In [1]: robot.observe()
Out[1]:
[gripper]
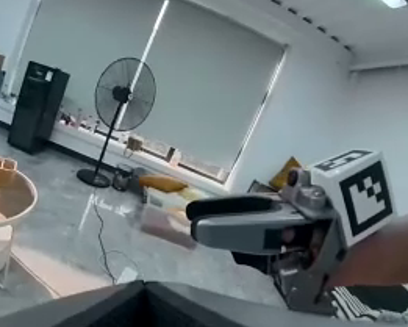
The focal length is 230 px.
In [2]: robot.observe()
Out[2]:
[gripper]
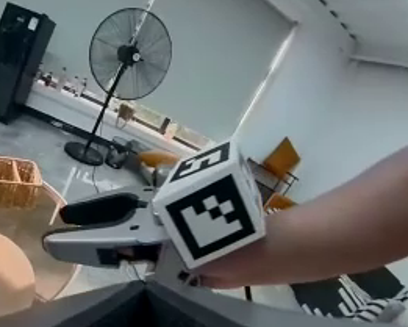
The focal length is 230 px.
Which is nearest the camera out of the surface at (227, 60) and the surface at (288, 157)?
the surface at (227, 60)
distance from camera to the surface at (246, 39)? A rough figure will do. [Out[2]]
3.1 m
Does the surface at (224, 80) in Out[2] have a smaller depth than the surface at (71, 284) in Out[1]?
no
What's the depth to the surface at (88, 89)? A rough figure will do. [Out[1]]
3.1 m
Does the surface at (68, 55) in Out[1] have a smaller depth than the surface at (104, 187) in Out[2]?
no
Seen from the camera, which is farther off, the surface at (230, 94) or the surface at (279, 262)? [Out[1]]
the surface at (230, 94)
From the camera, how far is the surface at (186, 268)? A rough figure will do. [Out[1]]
2.0 m
